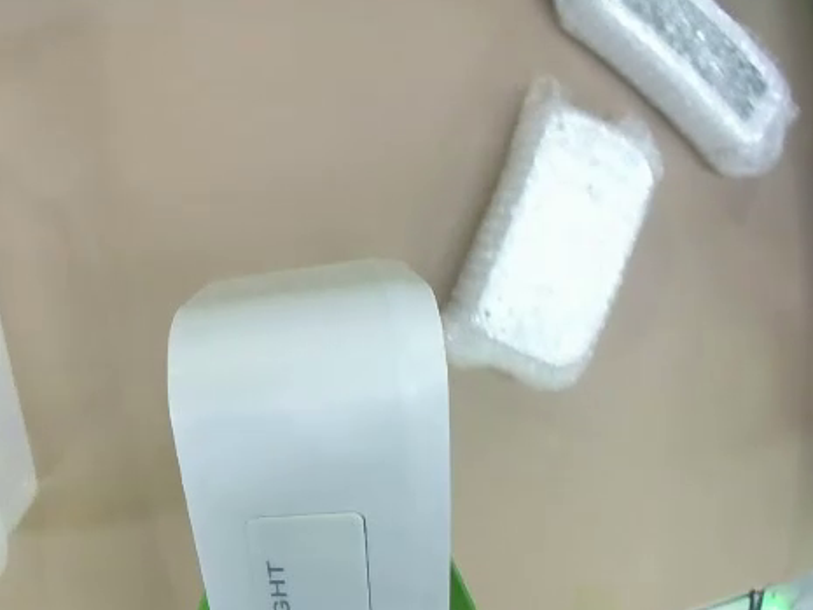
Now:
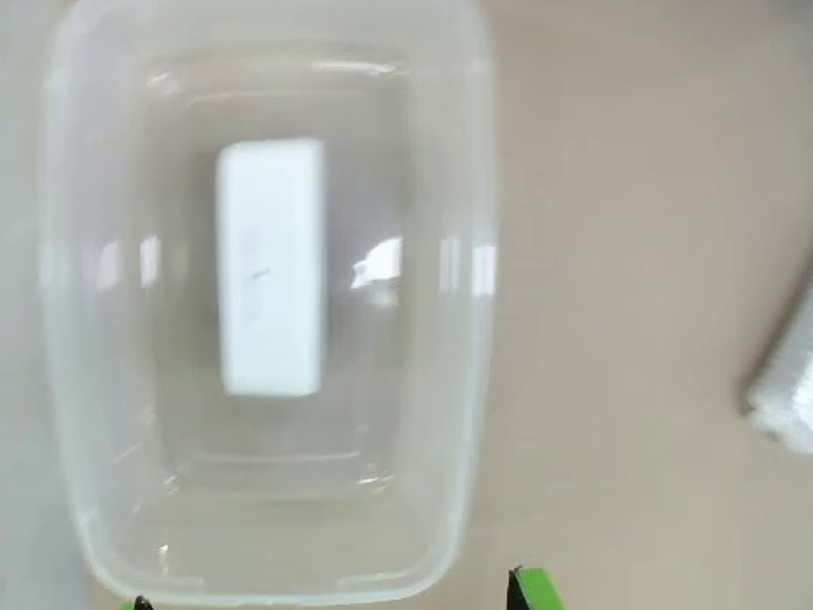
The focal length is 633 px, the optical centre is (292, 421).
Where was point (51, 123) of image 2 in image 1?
out of view
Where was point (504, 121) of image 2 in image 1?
[54, 115]
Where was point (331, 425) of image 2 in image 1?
out of view
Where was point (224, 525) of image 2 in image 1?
out of view
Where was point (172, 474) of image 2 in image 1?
out of view
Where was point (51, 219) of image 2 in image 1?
out of view
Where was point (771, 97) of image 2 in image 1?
out of view
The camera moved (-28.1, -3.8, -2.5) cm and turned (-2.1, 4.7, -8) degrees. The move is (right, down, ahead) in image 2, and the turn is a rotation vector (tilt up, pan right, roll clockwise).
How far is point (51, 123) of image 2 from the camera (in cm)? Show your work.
Same point in image 1: out of view, so can't triangulate
Depth by eye: about 26.6 cm
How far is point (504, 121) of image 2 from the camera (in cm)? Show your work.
Same point in image 1: (54, 115)
Lens distortion: too large to triangulate
Depth by eye: about 35.1 cm
